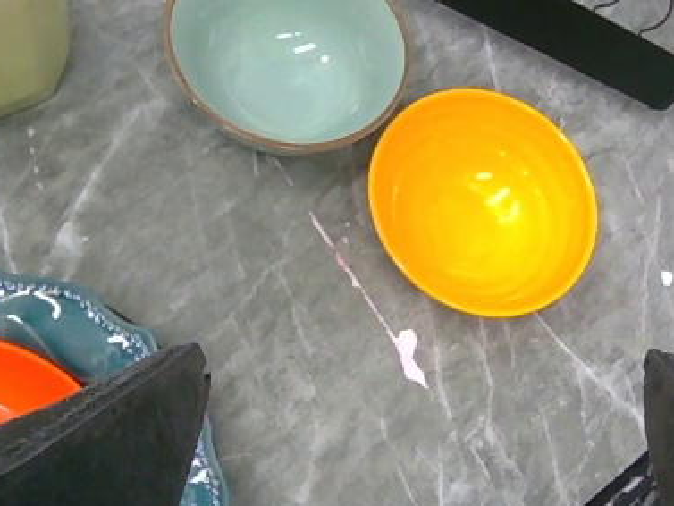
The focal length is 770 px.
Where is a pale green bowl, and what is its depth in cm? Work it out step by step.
Pixel: (286, 47)
Opposite edges: (165, 45), (406, 45)
Apparent size = 406 - 165 = 241 px
True size ≈ 11.9 cm
Distance from the camera = focal length · true size / apparent size = 770 · 11.9 / 241 = 38.0 cm
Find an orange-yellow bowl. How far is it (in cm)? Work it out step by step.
Pixel: (481, 190)
Opposite edges: (482, 90), (482, 315)
Apparent size = 315 - 90 = 225 px
True size ≈ 12.5 cm
Distance from the camera = focal length · true size / apparent size = 770 · 12.5 / 225 = 42.8 cm
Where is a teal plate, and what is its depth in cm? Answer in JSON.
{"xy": [43, 315], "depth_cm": 32.8}
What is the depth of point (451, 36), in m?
0.487
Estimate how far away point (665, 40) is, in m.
0.523
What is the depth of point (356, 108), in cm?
40.5
